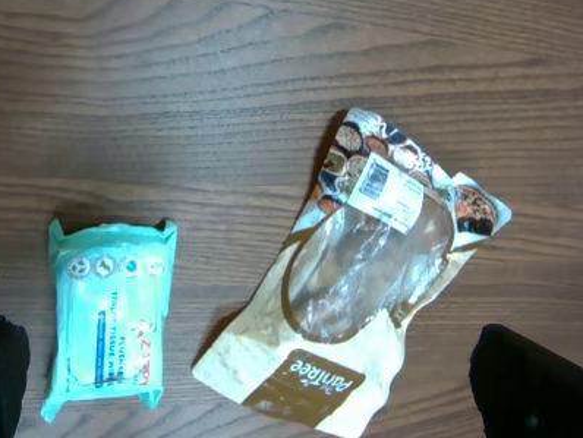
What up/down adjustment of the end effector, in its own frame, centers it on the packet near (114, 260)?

down by 10.3 cm

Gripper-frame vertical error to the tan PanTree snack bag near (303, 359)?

down by 18.9 cm

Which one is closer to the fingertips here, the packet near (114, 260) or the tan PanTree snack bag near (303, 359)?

the packet

